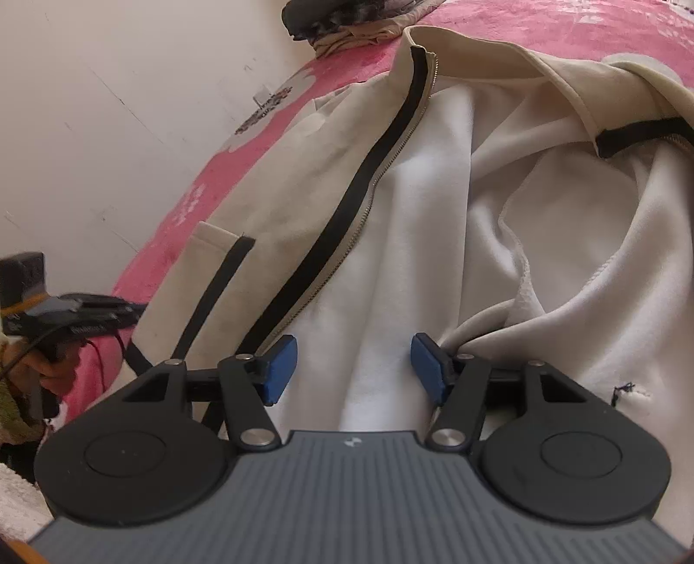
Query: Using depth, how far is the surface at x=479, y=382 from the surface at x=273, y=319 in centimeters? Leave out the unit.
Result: 12.5
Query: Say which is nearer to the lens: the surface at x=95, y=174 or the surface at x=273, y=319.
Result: surface at x=273, y=319
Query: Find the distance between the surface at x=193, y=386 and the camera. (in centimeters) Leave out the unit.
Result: 8.2
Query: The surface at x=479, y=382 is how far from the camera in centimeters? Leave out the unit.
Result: 7.7
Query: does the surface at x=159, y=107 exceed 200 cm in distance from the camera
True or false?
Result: false
